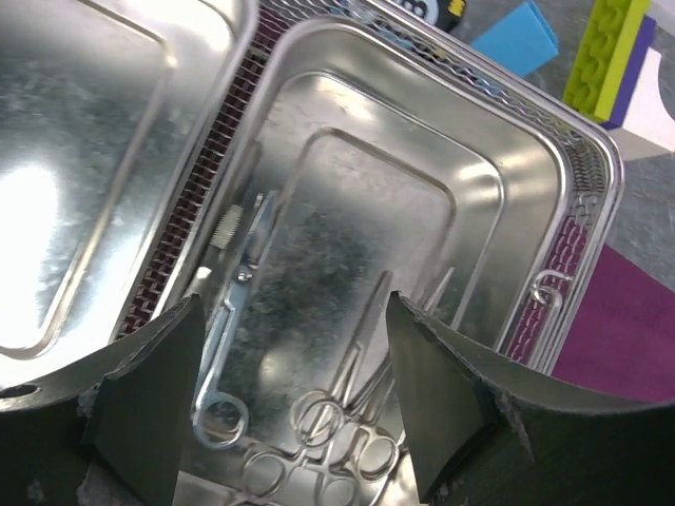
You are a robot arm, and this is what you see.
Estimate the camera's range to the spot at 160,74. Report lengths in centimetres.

22.1 cm

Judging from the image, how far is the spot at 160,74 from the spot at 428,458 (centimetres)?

20.9 cm

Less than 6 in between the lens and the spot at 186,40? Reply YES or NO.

NO

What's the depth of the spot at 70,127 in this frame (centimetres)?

21.0 cm

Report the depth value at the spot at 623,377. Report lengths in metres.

0.307 m

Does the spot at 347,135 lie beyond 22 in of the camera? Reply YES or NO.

NO

